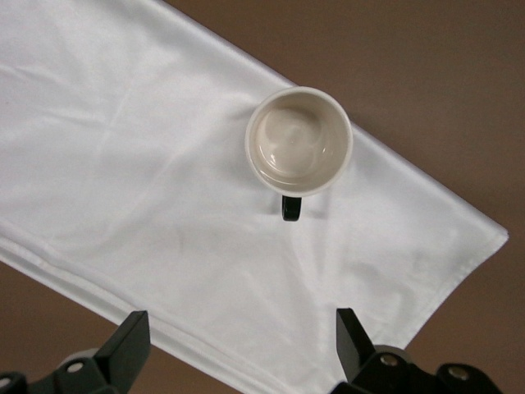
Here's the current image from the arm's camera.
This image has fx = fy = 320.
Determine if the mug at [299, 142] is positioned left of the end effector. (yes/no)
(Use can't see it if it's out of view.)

no

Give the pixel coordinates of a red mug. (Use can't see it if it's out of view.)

can't see it

